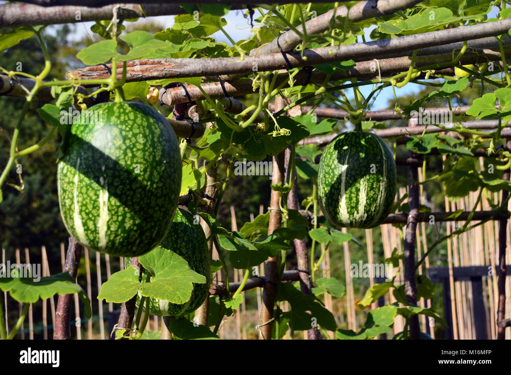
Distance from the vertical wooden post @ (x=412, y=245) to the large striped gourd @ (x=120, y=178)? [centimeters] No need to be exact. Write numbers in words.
one hundred twenty-two centimetres
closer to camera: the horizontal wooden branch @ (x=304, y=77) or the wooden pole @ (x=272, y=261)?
the horizontal wooden branch
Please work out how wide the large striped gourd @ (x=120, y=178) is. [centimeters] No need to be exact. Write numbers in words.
nineteen centimetres
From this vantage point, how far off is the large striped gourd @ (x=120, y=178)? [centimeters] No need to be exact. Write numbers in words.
one hundred six centimetres
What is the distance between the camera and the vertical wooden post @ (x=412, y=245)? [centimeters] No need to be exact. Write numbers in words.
two hundred five centimetres
